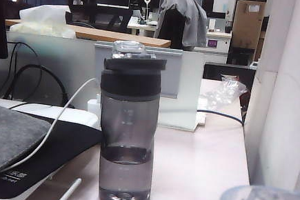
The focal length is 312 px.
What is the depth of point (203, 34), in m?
2.947
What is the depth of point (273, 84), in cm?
63.9
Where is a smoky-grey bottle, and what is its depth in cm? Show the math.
Location: (128, 134)
Endpoints: (102, 128), (154, 135)
Size in pixels = sqrt((154 - 102)^2 + (135 - 128)^2) = 52 px
Actual size ≈ 6.4 cm
Depth = focal length * actual size / size in pixels = 312 * 6.4 / 52 = 38.4 cm
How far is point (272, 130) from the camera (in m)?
0.562
